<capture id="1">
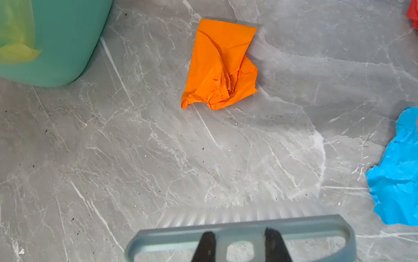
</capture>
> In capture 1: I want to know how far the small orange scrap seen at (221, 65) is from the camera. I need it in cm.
29.8 cm
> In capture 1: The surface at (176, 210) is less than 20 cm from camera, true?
No
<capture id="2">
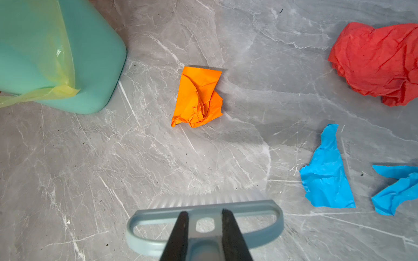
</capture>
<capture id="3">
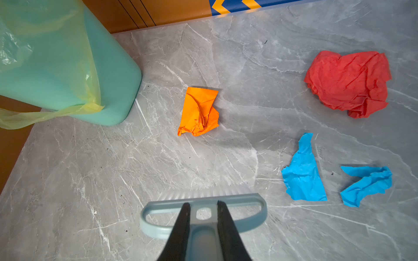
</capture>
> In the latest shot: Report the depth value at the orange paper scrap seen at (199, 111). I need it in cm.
30.4 cm
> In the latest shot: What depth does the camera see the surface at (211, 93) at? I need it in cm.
32.0 cm
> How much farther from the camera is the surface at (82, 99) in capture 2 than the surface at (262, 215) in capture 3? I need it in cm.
22.0 cm
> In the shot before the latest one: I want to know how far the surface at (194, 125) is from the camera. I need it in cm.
30.8 cm
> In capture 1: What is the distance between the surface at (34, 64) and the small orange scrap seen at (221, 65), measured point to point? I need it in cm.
21.8 cm
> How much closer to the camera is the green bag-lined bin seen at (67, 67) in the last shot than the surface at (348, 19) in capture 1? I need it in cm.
4.0 cm
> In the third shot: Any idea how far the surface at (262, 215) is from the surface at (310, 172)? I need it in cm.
17.8 cm
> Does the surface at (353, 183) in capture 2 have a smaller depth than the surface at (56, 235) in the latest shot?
Yes
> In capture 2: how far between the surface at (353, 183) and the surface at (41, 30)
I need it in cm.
44.5 cm
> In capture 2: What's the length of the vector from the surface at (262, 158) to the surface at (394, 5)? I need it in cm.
29.8 cm
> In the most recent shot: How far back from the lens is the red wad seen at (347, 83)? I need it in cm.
24.8 cm
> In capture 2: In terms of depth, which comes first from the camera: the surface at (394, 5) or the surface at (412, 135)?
The surface at (412, 135)
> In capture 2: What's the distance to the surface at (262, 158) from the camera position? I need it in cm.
27.3 cm
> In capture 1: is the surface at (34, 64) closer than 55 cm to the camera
Yes
